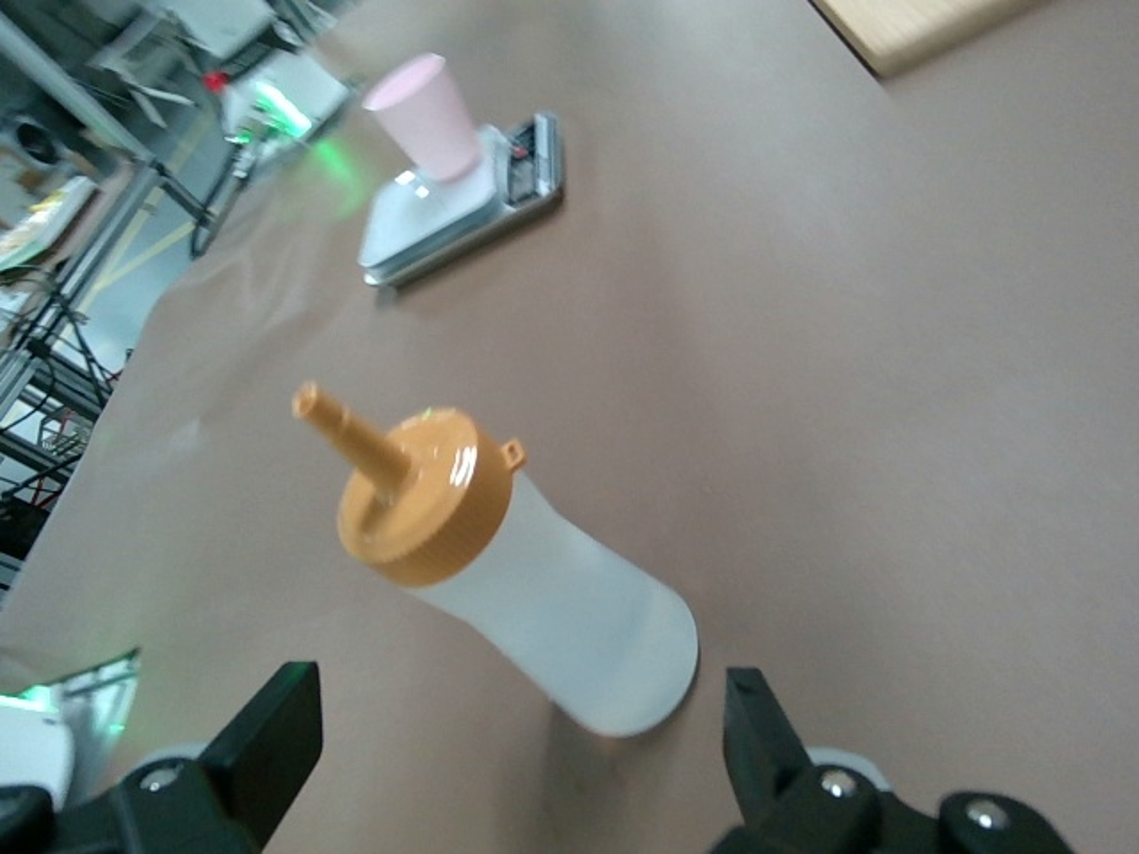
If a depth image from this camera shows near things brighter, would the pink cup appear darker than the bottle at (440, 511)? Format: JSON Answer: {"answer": "yes"}
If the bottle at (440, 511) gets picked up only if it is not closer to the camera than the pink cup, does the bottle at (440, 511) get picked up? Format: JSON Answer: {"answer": "no"}
